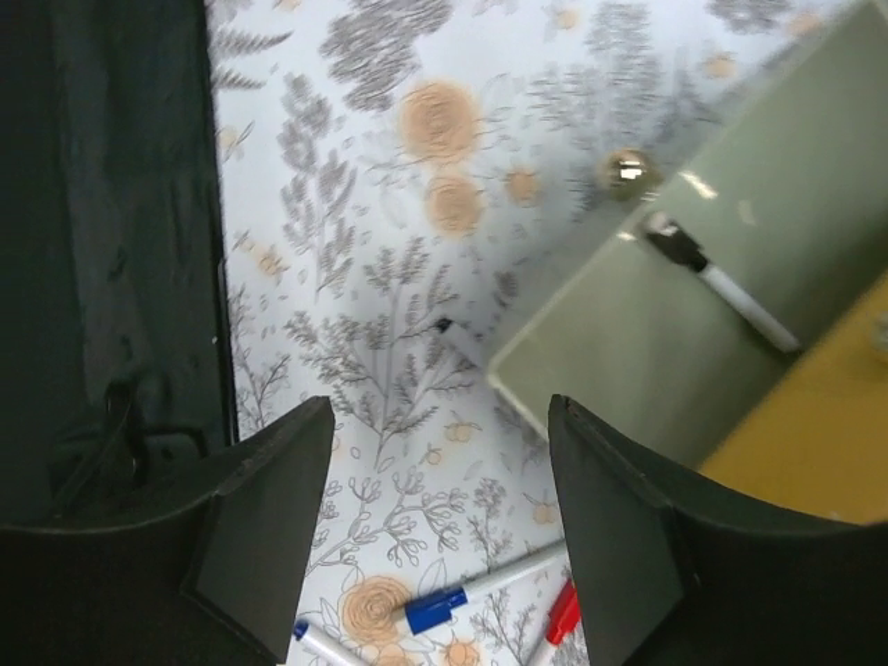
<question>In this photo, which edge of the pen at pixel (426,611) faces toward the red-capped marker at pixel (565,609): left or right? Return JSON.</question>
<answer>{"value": "right"}</answer>
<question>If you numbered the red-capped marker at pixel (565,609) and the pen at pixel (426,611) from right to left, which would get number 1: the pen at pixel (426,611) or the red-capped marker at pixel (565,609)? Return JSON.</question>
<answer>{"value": "the red-capped marker"}</answer>
